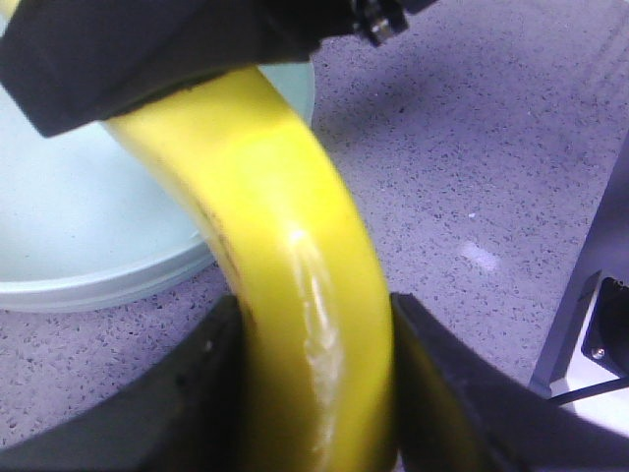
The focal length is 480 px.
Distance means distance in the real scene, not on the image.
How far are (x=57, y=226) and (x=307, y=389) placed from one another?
20.7cm

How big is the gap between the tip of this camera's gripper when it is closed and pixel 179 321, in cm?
14.3

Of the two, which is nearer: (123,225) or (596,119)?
(123,225)

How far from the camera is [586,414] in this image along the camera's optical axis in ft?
1.205

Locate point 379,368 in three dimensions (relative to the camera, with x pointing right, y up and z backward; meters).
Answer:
(0.012, -0.029, -0.093)

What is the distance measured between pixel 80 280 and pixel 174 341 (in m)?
0.100

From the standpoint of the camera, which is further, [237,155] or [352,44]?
[352,44]

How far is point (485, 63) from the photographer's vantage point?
0.385 meters

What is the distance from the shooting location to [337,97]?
339 mm

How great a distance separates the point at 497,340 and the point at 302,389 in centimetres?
21.3

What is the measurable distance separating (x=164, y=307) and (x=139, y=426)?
191mm

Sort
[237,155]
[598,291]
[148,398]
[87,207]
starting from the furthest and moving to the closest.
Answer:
[598,291], [87,207], [237,155], [148,398]

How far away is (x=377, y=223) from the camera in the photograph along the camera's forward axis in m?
0.292

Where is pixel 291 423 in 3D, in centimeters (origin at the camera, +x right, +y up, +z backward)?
(-0.4, -3.7, -8.8)

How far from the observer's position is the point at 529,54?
1.322 ft

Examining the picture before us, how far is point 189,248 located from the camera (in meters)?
0.159

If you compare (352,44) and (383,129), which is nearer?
(383,129)

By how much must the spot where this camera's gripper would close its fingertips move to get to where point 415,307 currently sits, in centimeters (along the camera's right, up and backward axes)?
(2.2, 1.3, 1.0)

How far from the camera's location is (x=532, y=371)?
0.869ft

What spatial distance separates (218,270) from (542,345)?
0.184 m

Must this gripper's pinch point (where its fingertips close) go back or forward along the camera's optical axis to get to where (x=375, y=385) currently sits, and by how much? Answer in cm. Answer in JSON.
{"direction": "back", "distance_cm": 2.4}

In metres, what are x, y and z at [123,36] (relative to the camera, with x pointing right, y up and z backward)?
(-0.031, 0.029, -0.078)

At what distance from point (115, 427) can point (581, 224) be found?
0.333m

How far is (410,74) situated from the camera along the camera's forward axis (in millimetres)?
365

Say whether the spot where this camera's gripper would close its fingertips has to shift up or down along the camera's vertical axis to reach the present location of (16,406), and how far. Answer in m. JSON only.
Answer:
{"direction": "down", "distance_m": 0.049}

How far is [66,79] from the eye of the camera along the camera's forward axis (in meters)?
0.090

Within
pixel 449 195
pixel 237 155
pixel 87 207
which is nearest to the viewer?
pixel 237 155
